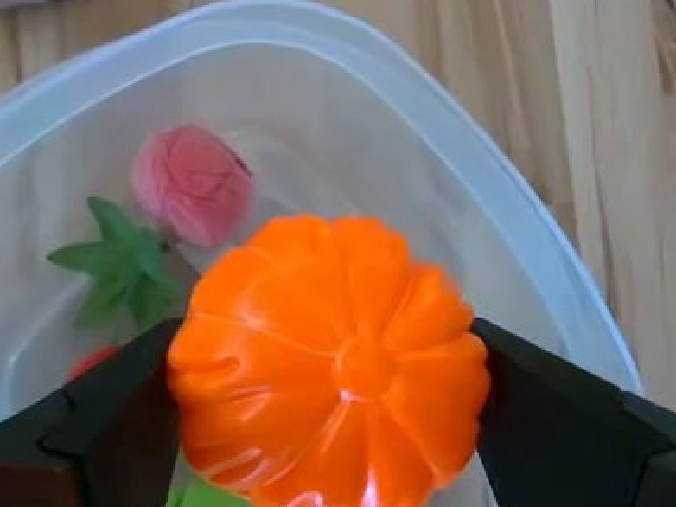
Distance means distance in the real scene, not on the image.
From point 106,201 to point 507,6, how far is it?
5.81 inches

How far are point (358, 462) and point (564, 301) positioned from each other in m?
0.138

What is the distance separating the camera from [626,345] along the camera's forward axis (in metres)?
0.207

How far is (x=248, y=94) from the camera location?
0.544 ft

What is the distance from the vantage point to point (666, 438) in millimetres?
67

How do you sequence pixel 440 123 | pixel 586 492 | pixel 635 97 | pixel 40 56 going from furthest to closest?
pixel 635 97
pixel 440 123
pixel 40 56
pixel 586 492

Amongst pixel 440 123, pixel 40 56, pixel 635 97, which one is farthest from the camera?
pixel 635 97

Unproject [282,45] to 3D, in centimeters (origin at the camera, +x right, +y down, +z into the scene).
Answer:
(-1.7, -6.3, 17.0)

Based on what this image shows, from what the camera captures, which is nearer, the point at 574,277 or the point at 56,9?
the point at 56,9

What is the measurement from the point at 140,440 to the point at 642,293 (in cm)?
19.1

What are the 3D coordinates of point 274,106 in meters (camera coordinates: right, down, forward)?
(-0.020, -0.044, 0.168)

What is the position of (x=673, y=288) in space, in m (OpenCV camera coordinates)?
(0.121, 0.013, 0.215)

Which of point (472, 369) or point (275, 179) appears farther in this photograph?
point (275, 179)

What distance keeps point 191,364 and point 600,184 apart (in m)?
0.172

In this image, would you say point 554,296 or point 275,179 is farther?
point 554,296

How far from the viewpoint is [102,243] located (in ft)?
0.489

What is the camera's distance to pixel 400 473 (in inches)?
3.18

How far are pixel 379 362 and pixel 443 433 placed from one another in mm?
14

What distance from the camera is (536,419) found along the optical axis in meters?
0.083

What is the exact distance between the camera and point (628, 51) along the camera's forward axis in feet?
0.693

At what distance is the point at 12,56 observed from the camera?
149 millimetres

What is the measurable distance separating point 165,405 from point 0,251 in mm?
95

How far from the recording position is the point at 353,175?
175mm
